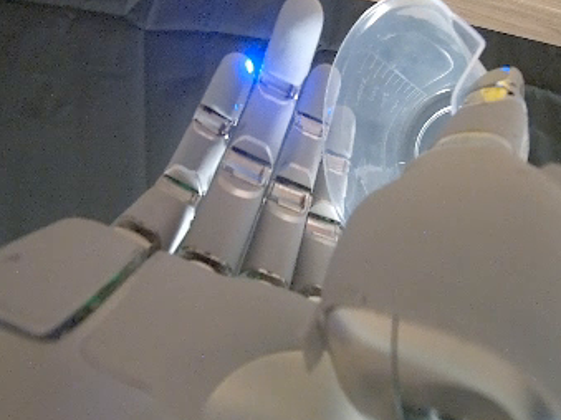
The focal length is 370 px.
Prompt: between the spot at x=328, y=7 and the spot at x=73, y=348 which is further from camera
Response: the spot at x=328, y=7

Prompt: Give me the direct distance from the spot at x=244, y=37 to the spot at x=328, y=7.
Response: 13.7 centimetres

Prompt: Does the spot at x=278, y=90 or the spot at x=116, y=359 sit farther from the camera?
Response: the spot at x=278, y=90

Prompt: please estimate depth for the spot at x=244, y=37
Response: 56.0 centimetres

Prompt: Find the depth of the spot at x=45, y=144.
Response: 58.9 centimetres

